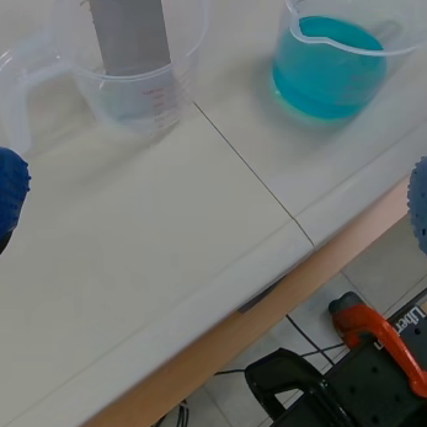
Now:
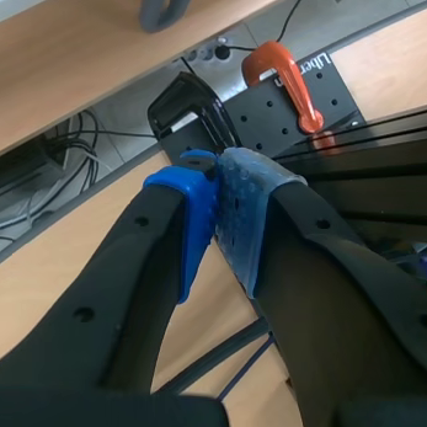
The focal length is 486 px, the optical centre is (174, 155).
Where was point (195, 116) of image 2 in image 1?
[301, 392]
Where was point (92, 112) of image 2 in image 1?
hidden
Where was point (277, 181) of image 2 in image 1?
on the gripper
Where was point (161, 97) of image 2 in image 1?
[260, 364]
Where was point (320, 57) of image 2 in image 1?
[413, 311]
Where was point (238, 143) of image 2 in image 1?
[354, 422]
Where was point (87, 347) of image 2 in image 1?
on the gripper
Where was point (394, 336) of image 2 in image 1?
on the gripper
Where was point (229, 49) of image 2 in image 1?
hidden
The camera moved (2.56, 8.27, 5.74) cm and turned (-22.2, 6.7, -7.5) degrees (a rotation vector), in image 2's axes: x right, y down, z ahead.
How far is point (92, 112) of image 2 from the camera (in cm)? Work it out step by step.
In image 1: hidden, so can't triangulate
Depth ≈ 115.9 cm
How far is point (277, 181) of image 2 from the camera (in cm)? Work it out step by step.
In image 1: it moves with the camera, so can't triangulate
Depth ≈ 10.7 cm
